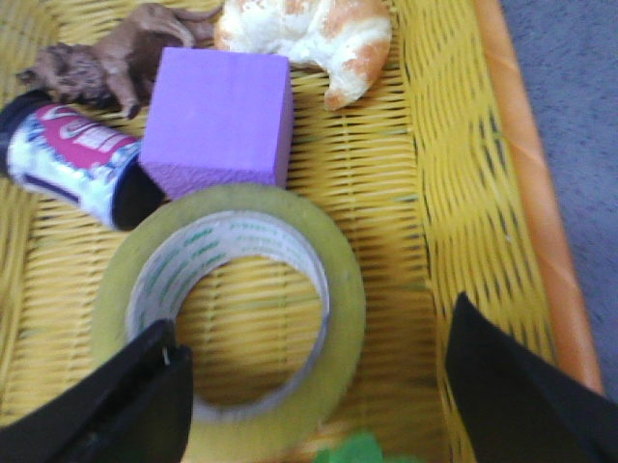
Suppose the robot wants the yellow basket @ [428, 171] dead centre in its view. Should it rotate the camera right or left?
right
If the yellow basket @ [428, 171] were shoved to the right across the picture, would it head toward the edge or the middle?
the edge
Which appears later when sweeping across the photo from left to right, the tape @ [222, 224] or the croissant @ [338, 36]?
the croissant
